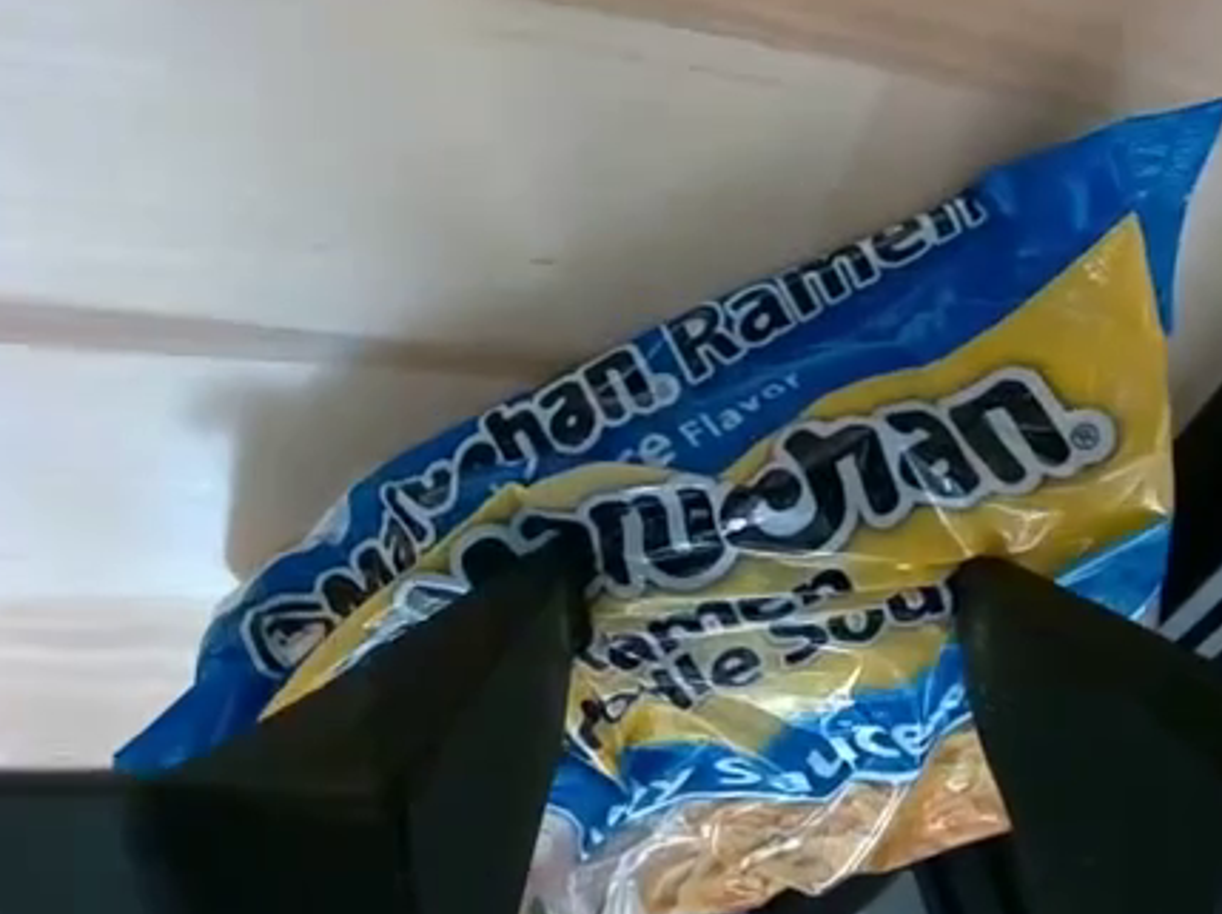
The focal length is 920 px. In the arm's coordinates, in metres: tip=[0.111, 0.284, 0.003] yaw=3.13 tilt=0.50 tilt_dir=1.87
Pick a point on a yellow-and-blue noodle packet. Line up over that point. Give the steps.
Yellow-and-blue noodle packet: pixel (753, 488)
Going straight down, the gripper lands at: (760, 588)
Offset right in the picture ≈ 0.000 m
Offset up in the picture ≈ 0.014 m
Picture right, in the arm's axes = (cos(yaw), sin(yaw)) = (cos(3.13), sin(3.13)) = (-1.000, 0.012)
Picture up, in the arm's axes = (-sin(yaw), cos(yaw)) = (-0.012, -1.000)
Move = offset right × picture right + offset up × picture up = 0.000 × (-1.000, 0.012) + 0.014 × (-0.012, -1.000) = (0.000, -0.014) m
New position = tip + move = (0.111, 0.284) + (0.000, -0.014) = (0.111, 0.270) m
Distance to move = √(0.000² + (-0.014)²) = 0.014 m
Already lined up (within 0.02 m)? 0.014 < 0.02, so yes
